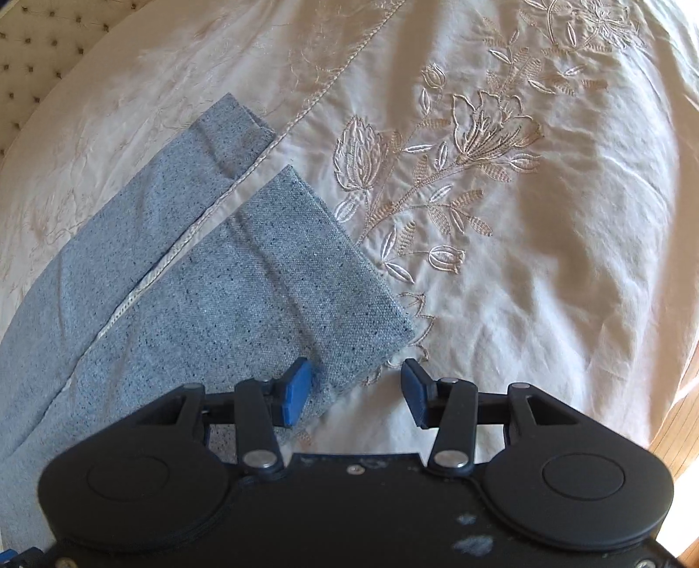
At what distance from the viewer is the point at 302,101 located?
0.856 feet

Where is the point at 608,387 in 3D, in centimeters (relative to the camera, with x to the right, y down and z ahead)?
(15.7, 5.7, 15.1)

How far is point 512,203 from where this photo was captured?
0.182 meters

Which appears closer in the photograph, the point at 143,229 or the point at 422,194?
the point at 422,194

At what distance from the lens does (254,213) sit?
0.227 meters

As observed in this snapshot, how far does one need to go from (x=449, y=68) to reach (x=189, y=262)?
251mm

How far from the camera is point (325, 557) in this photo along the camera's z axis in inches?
1.42

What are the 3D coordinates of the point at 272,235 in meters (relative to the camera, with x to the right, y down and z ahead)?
(-0.058, -0.042, 0.222)

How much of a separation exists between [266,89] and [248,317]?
0.244 meters

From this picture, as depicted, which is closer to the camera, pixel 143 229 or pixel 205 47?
pixel 143 229

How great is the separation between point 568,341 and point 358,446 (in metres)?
0.141

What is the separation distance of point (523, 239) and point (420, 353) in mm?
95

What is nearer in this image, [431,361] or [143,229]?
[431,361]

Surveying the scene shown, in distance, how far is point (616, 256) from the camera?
0.495 feet

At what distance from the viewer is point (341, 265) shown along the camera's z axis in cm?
20.5

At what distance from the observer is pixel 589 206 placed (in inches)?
6.14

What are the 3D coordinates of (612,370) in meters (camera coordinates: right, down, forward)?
(0.159, 0.047, 0.151)

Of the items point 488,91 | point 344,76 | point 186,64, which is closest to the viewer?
point 488,91

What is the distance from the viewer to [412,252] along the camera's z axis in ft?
0.673

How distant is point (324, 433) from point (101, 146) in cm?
50.1

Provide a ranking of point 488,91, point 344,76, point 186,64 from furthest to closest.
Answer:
1. point 186,64
2. point 344,76
3. point 488,91

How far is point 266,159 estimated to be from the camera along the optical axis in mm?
251

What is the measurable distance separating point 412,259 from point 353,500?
0.560 ft
